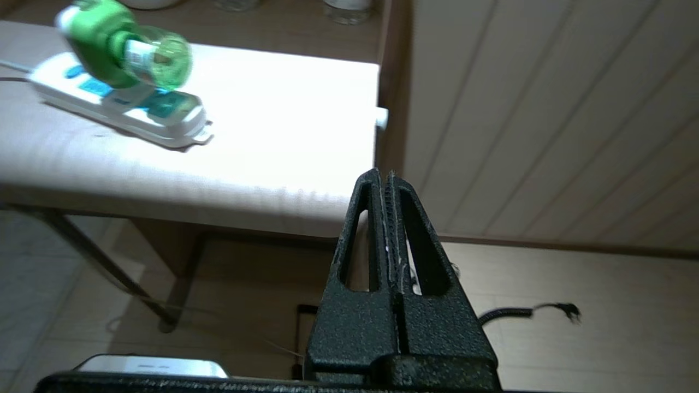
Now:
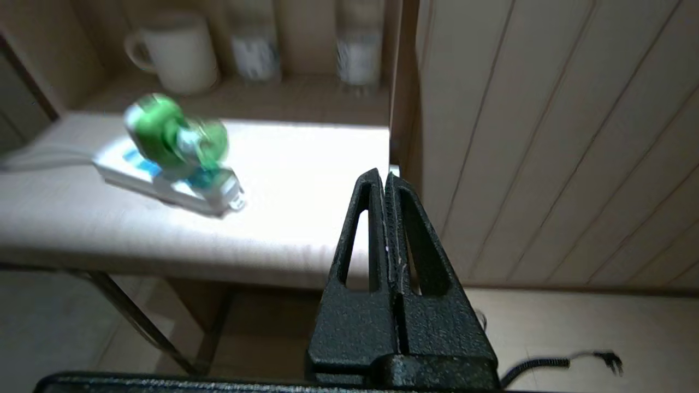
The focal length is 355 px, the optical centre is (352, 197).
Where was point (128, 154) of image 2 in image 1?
[70, 71]
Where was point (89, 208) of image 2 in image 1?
[24, 134]
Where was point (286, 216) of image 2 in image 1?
[260, 153]
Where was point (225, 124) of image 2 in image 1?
[188, 41]
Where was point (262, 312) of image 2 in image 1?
[236, 258]
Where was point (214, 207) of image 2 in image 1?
[176, 138]
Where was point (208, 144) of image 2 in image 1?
[166, 60]
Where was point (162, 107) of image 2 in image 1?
[104, 5]
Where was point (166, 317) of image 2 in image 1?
[134, 260]
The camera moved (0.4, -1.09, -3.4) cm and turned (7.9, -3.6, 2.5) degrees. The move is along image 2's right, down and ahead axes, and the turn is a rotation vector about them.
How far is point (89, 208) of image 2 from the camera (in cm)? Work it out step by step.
In image 1: (24, 134)
Lens distortion: small
With the camera's turn undone = (24, 134) rotated by (-7.9, 3.6, -2.5) degrees = (65, 198)
Disparity in x = 65 - 89 = -24 px
Pixels from centre = 65 - 352 = -287 px
Depth = (focal length × move right - pixels from centre × move ahead) / disparity = (355 × 0.4 - (-287) × (-3.4)) / (-24) = (142 - 975.8) / (-24) = -833.8 / (-24) = 34.7 cm
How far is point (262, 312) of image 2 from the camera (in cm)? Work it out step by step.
In image 1: (236, 258)
Lens distortion: small
With the camera's turn undone = (236, 258) rotated by (-7.9, 3.6, -2.5) degrees = (261, 313)
Disparity in x = 261 - 262 = -1 px, too small to triangulate
Depth by eye ≈ 100.3 cm
